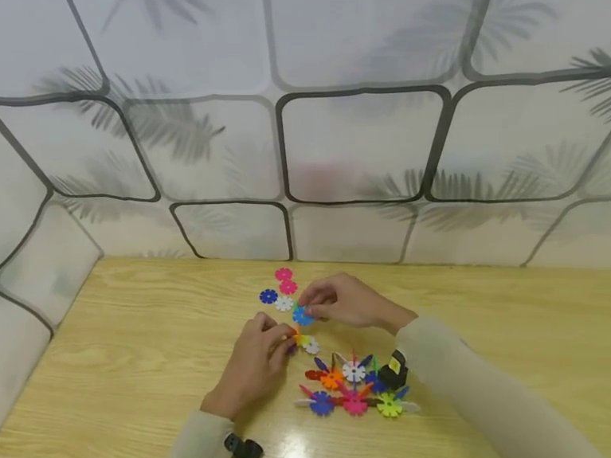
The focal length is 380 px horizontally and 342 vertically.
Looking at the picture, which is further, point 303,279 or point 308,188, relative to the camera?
point 303,279

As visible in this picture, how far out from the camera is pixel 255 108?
44.8 centimetres

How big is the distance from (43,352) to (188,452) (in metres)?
0.35

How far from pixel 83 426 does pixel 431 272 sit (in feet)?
2.03

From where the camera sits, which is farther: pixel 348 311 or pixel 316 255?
pixel 316 255

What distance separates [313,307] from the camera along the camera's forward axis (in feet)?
1.87

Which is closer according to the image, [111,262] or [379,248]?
[379,248]

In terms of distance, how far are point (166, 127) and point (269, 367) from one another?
0.38 metres

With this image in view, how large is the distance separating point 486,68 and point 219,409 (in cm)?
52.6

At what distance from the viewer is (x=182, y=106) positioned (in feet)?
1.47

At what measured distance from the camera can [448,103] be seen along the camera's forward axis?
0.45m

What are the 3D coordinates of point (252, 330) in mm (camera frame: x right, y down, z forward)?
(-77, 163, 549)

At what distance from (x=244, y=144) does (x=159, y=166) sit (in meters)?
0.13

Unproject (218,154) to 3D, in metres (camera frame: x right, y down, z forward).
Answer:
(-0.118, -0.112, 0.509)

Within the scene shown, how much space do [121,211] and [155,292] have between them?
0.18 meters

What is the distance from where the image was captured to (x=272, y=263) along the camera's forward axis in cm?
72.2

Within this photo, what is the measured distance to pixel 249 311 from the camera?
2.134 ft

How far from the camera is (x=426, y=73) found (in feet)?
1.36

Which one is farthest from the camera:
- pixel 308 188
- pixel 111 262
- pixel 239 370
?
pixel 111 262

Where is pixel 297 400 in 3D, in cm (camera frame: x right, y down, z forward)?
(-1.2, 26.9, 54.4)

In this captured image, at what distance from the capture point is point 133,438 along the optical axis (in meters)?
0.51

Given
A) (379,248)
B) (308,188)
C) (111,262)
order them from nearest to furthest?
(308,188)
(379,248)
(111,262)

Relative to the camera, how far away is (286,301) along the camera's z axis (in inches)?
26.11
